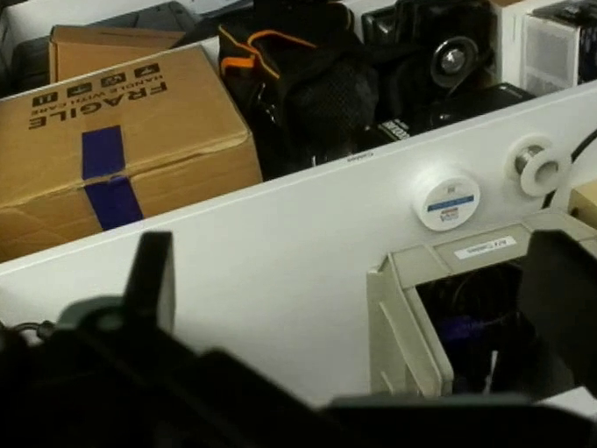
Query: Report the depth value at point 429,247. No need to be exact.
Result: 27 inches
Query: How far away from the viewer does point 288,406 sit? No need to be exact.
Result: 3 inches
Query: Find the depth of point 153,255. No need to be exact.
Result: 6 inches
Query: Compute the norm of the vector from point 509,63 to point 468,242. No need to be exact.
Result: 12 inches
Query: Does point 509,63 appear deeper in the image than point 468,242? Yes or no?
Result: yes
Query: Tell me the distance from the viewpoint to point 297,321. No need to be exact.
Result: 28 inches
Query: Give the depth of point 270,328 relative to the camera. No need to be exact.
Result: 28 inches
